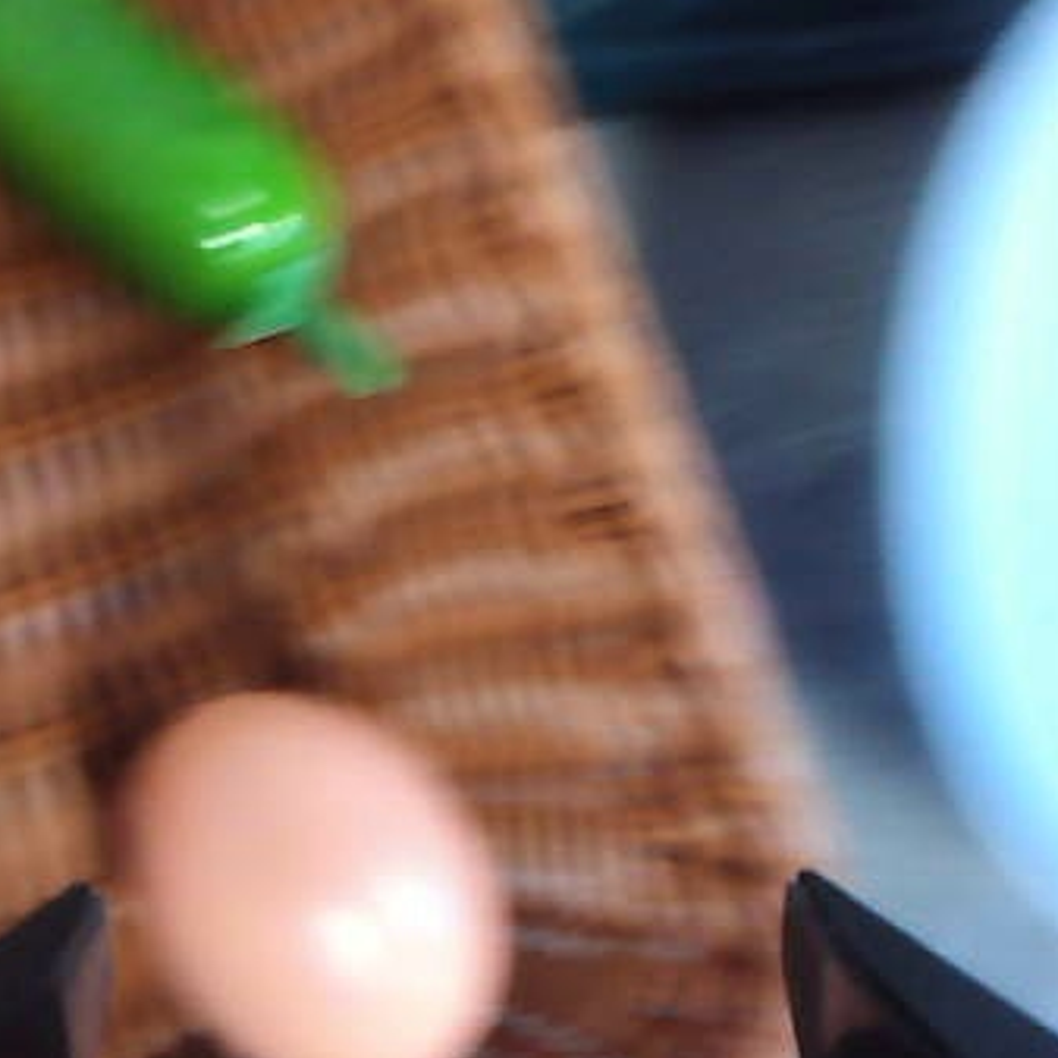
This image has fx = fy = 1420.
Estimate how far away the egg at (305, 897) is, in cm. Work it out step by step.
Actual size ≈ 4.6 cm
Edges: (153, 948), (480, 839)
Apparent size = √((480 − 153)² + (948 − 839)²) = 345 px
Distance = focal length × actual size / apparent size = 1420 × 4.6 / 345 = 18.9 cm
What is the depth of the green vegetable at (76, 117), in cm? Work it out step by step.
Actual size ≈ 2.7 cm
Edges: (22, 181), (155, 26)
Apparent size = √((155 − 22)² + (181 − 26)²) = 204 px
Distance = focal length × actual size / apparent size = 1420 × 2.7 / 204 = 18.8 cm
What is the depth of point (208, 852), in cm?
18.7
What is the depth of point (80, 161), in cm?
18.7
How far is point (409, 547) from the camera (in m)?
0.220
